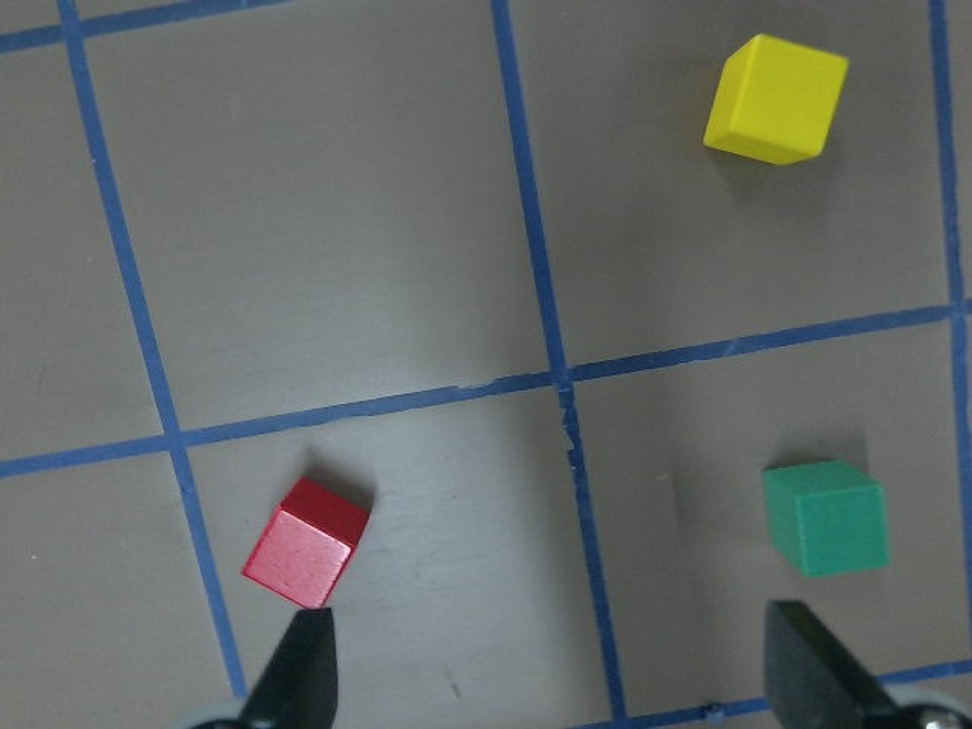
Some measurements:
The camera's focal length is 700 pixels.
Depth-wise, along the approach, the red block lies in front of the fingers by 0.223 m.
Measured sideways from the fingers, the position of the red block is 0.115 m left.
